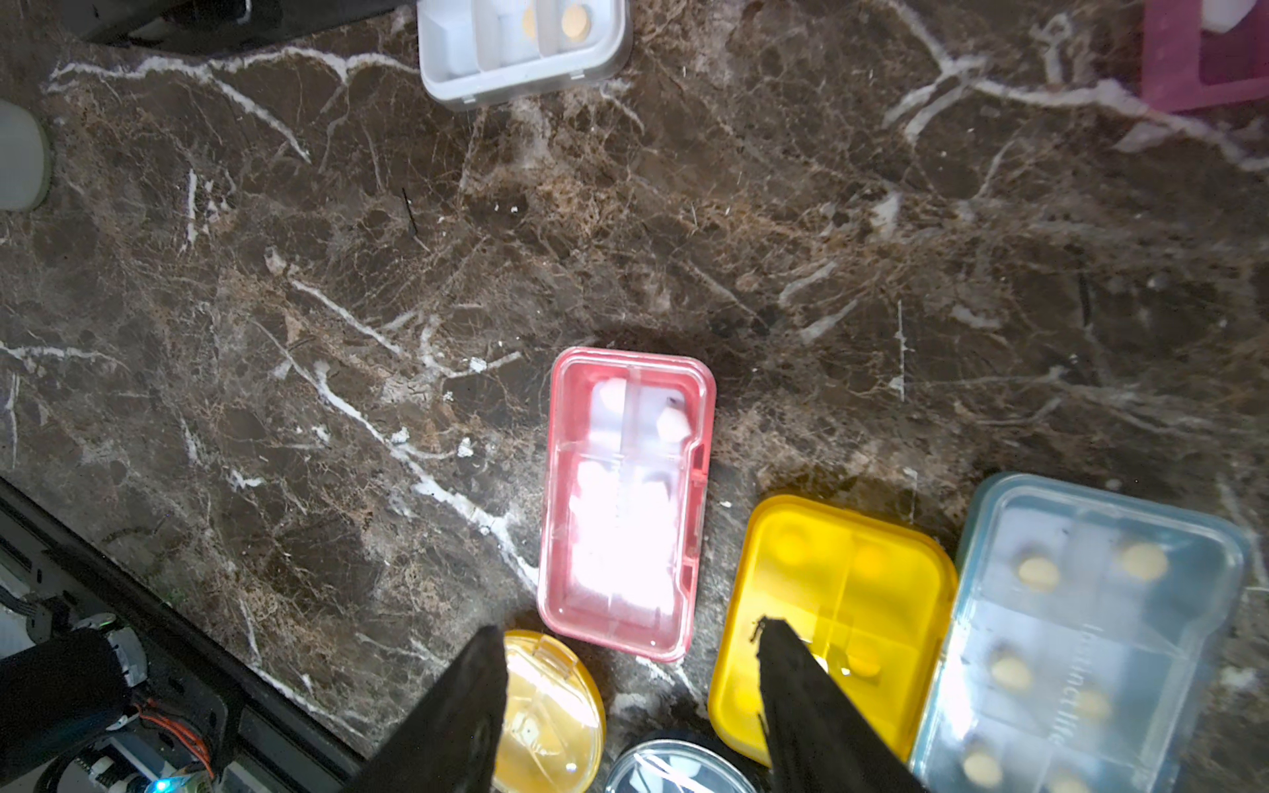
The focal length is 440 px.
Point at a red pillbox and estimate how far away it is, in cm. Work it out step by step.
Pixel: (624, 501)
Endpoints: (609, 647), (637, 352)
Span in pixels = sqrt((637 - 609)^2 + (647 - 352)^2) = 296 px
True span ≈ 11.5 cm
Distance = focal length * true span / span in pixels = 440 * 11.5 / 296 = 17.1 cm
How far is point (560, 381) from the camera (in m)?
0.185
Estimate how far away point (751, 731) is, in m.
0.172
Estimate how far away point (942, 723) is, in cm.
15.2
